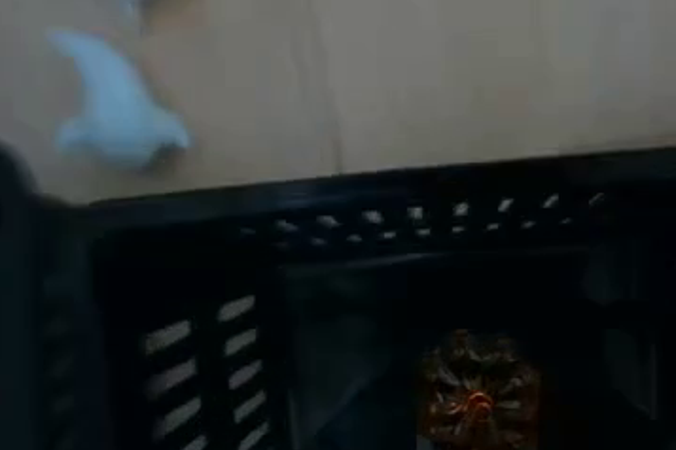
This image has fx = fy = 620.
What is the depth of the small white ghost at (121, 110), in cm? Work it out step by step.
Actual size ≈ 2.4 cm
Edge pixels: (117, 54), (125, 167)
Size in pixels = √((125 − 117)² + (167 − 54)²) = 113 px
Depth = focal length × actual size / size in pixels = 620 × 2.4 / 113 = 13.2 cm
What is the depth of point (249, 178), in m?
0.133
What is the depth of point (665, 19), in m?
0.127
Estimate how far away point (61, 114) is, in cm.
13.1
